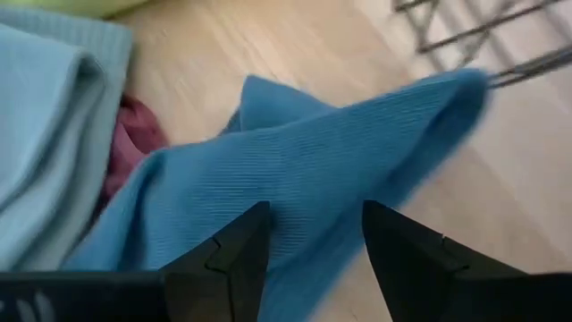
In this image, the depth of the surface at (547, 246) is roughly 5 in.
In this image, the depth of the surface at (389, 25) is roughly 6 in.
In this image, the depth of the surface at (346, 71) is roughly 6 in.
In this image, the depth of the surface at (228, 109) is roughly 6 in.
In this image, the depth of the surface at (365, 136) is roughly 4 in.
In this image, the depth of the surface at (8, 74) is roughly 5 in.
